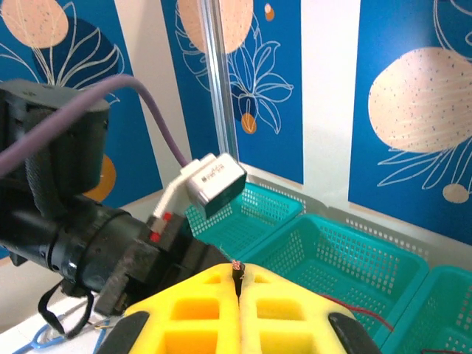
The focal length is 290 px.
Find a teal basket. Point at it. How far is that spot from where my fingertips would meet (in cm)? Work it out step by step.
Where the fingertips would meet: pixel (238, 280), depth ≈ 9.4 cm
Teal basket: pixel (327, 257), depth ≈ 64.1 cm
Forward = object depth - fingertip depth = 64.1 - 9.4 = 54.7 cm
Right of the fingertips ≈ 20.4 cm
Down from the fingertips ≈ 14.6 cm
Straight-line distance = √(forward² + right² + down²) = √(54.7² + 20.4² + 14.6²) = 60.2 cm
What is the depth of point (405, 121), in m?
0.493
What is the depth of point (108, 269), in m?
0.179
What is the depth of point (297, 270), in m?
0.641
